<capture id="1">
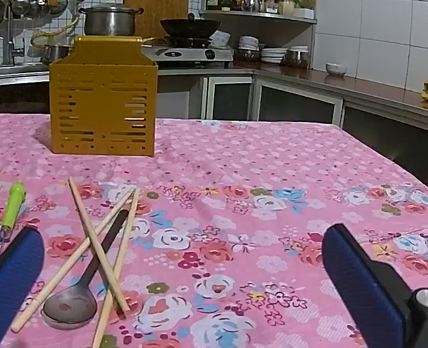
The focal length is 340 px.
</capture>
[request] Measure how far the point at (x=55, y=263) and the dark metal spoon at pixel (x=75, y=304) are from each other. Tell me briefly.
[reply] Just about 5.2cm.
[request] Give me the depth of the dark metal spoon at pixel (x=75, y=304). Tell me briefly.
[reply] 20.8cm.
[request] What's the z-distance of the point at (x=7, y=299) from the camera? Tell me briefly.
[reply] About 7.7cm from the camera.
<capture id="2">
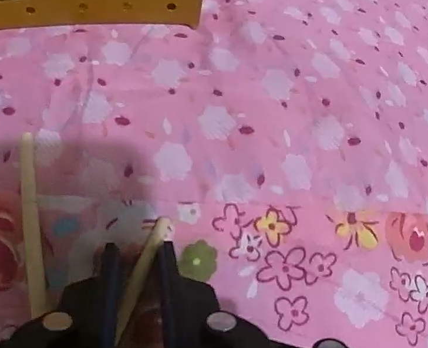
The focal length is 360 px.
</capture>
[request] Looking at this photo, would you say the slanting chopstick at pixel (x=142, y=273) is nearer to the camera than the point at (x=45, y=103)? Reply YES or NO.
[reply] YES
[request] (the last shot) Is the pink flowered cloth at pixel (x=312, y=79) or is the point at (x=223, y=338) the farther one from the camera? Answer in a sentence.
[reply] The pink flowered cloth at pixel (x=312, y=79) is the farther one.
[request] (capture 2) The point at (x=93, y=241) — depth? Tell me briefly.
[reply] Roughly 12.3cm.
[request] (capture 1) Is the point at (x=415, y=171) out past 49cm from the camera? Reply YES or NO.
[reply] YES
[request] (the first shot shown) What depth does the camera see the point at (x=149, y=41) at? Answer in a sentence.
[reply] The point at (x=149, y=41) sits about 179.0cm away.
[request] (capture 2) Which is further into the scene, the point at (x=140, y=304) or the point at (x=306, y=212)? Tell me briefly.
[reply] The point at (x=306, y=212).
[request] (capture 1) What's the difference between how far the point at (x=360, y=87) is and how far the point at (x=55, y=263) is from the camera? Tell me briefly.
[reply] About 112.7cm further away.
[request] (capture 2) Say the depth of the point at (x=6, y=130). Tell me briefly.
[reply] Looks like 13.4cm.
